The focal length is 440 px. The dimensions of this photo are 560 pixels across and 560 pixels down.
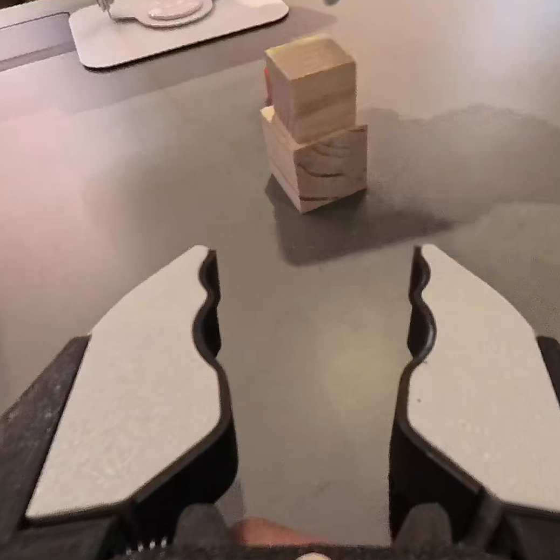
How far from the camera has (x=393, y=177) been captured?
0.975 ft

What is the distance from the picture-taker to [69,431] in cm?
7.4

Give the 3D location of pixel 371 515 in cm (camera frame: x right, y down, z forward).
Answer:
(3.9, 9.6, 17.6)

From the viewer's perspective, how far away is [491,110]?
0.329 m

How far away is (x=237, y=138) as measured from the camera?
1.149ft

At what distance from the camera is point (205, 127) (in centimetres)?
36.5

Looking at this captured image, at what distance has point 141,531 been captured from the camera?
66mm

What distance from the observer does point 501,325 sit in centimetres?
8.9

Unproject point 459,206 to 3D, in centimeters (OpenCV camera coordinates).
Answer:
(11.8, -4.8, 27.1)

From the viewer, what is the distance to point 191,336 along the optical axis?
92mm

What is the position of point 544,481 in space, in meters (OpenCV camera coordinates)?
(0.039, 0.029, 0.060)

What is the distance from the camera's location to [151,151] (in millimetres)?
354
